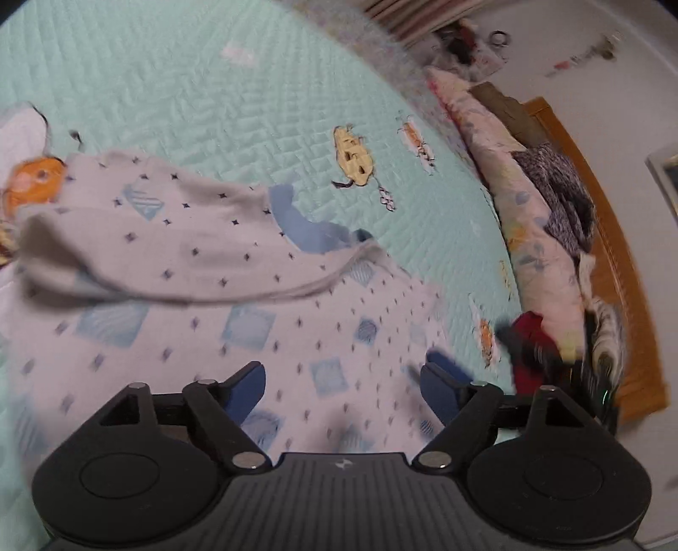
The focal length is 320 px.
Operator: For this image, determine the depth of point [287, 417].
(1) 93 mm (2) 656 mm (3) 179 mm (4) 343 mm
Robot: (3) 179 mm
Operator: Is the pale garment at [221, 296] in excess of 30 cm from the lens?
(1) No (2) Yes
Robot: (1) No
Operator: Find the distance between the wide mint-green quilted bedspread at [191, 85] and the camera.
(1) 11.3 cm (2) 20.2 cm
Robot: (2) 20.2 cm
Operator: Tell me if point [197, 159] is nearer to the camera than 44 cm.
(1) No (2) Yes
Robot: (2) Yes
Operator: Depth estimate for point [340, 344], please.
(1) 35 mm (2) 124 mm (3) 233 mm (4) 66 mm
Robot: (3) 233 mm
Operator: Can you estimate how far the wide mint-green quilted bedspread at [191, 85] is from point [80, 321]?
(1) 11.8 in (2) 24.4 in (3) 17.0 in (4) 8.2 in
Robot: (4) 8.2 in
